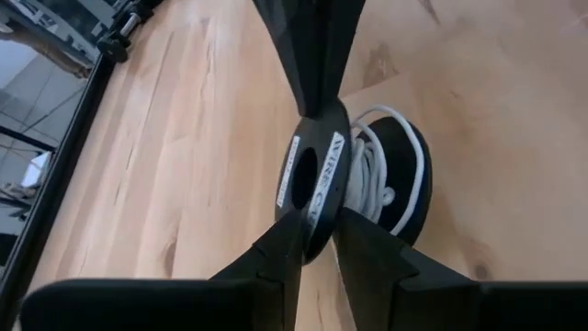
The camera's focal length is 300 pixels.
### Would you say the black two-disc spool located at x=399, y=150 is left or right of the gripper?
right

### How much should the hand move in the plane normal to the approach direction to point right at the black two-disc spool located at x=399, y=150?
right by 3.1cm; up by 2.2cm

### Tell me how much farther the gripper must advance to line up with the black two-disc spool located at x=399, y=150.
1.8cm

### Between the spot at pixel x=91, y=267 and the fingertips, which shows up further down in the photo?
the spot at pixel x=91, y=267

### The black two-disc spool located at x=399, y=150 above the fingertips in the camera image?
yes

